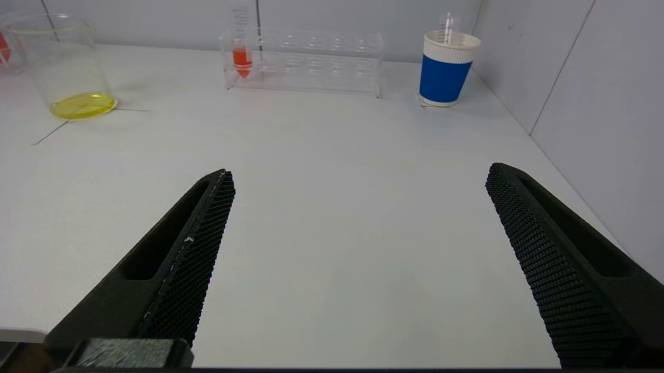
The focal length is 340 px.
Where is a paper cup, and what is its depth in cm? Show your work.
Location: (448, 58)
Edges: (446, 106), (452, 45)
Apparent span = √((452 - 446)² + (106 - 45)²) = 61 px
Actual span ≈ 8.7 cm
Depth = focal length × actual span / apparent span = 340 × 8.7 / 61 = 48.5 cm
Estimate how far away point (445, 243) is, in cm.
28.9
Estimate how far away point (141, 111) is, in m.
0.44
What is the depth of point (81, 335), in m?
0.06
